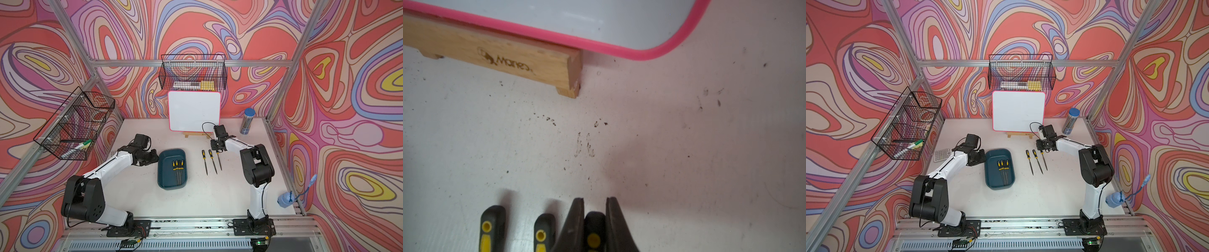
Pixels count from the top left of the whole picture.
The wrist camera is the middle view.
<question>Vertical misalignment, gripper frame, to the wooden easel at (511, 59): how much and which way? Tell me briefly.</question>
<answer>About 8.3 centimetres up.</answer>
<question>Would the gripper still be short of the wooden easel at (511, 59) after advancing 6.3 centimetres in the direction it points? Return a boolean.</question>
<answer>false</answer>
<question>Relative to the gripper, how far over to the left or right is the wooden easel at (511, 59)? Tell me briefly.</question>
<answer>Best guess: 5.9 centimetres left.</answer>
